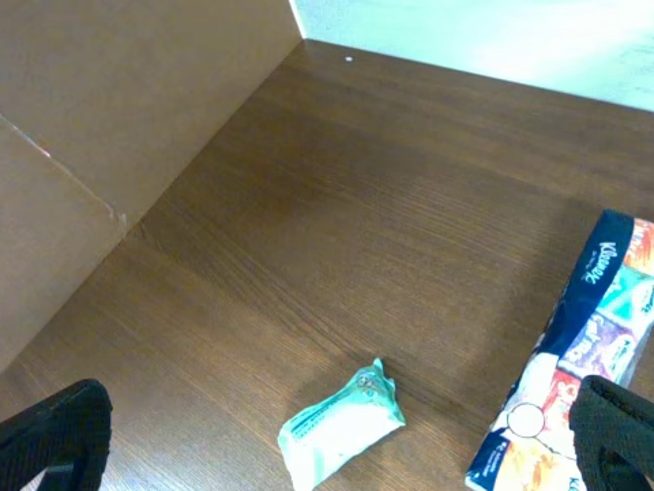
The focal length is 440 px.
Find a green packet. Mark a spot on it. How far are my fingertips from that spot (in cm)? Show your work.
Where the fingertips would meet: pixel (353, 403), depth ~ 9.5 cm
Green packet: pixel (337, 427), depth ~ 37.2 cm
Ahead = object depth - fingertip depth = 37.2 - 9.5 = 27.7 cm
Right of the fingertips ~ -1.7 cm
Down from the fingertips ~ 11.8 cm
Distance = sqrt(ahead**2 + right**2 + down**2) = sqrt(27.7**2 + (-1.7)**2 + 11.8**2) = 30.2 cm
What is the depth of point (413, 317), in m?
0.449
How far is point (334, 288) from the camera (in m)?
0.487
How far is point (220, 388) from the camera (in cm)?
46.0
